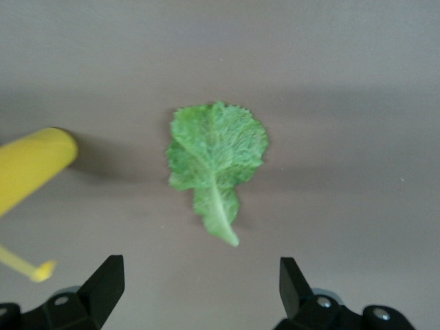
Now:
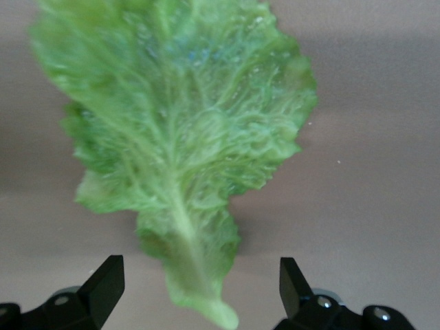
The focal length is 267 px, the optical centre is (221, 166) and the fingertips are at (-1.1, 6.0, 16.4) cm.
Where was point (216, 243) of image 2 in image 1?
[228, 205]
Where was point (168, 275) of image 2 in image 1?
[206, 218]
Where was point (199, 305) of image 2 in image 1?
[220, 233]
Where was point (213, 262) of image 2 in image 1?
[227, 213]
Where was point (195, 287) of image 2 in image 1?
[219, 224]
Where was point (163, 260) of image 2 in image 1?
[205, 211]
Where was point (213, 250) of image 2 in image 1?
[227, 207]
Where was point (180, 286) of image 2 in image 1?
[212, 223]
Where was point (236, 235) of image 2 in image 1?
[237, 203]
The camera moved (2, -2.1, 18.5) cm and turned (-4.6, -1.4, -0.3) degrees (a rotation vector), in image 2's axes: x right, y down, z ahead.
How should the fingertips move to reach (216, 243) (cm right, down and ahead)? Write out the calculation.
Match in image 1: (228, 205)
Lens distortion: small
Corrected for the turn = (228, 205) rotated by (4.6, 1.4, 0.3) degrees = (234, 183)
Parallax in y = 183 - 243 = -60 px
Pixels from centre = 183 - 166 = 17 px
Depth = (focal length * move down - pixels from centre * move ahead) / parallax = (267 * (-2.1) - 17 * 18.5) / (-60) = (-560.7 - 314.5) / (-60) = -875.2 / (-60) = 14.6 cm
Right of the camera = (x - centre x) * depth / focal length = (216 - 221) * 14.6 / 267 = -0.3 cm
Down from the camera = (y - centre y) * depth / focal length = (243 - 166) * 14.6 / 267 = 4.2 cm
Offset = (right, down, depth) - fingertips = (-0.3, 4.2, 14.6) - (-1.1, 6.0, 16.4) = (0.8, -1.8, -1.8) cm
Between the fingers? no
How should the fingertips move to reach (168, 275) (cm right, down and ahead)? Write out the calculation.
Match in image 1: (206, 218)
Lens distortion: small
Corrected for the turn = (206, 218) rotated by (4.6, 1.4, 0.3) degrees = (212, 196)
Parallax in y = 196 - 275 = -79 px
Pixels from centre = 196 - 166 = 30 px
Depth = (focal length * move down - pixels from centre * move ahead) / parallax = (267 * (-2.1) - 30 * 18.5) / (-79) = (-560.7 - 555) / (-79) = -1115.7 / (-79) = 14.1 cm
Right of the camera = (x - centre x) * depth / focal length = (168 - 221) * 14.1 / 267 = -2.8 cm
Down from the camera = (y - centre y) * depth / focal length = (275 - 166) * 14.1 / 267 = 5.8 cm
Offset = (right, down, depth) - fingertips = (-2.8, 5.8, 14.1) - (-1.1, 6.0, 16.4) = (-1.7, -0.2, -2.3) cm
Between the fingers? yes
